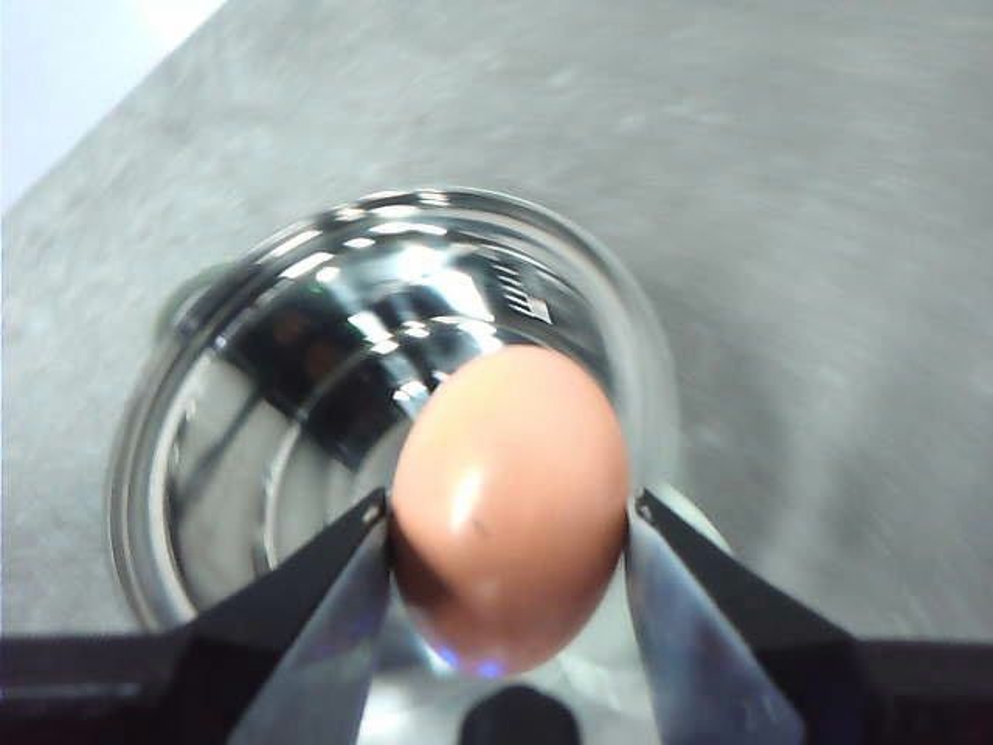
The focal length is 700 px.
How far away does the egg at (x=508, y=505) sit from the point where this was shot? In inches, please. 4.2
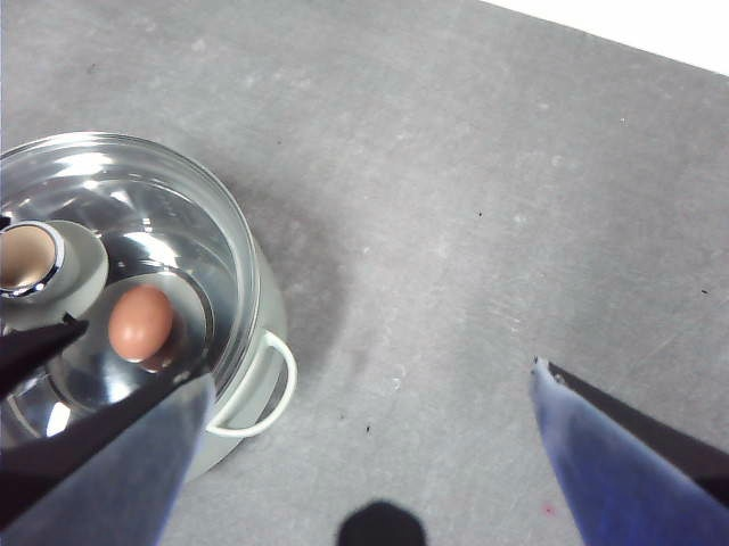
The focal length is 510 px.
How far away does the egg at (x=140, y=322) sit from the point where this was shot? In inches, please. 15.1
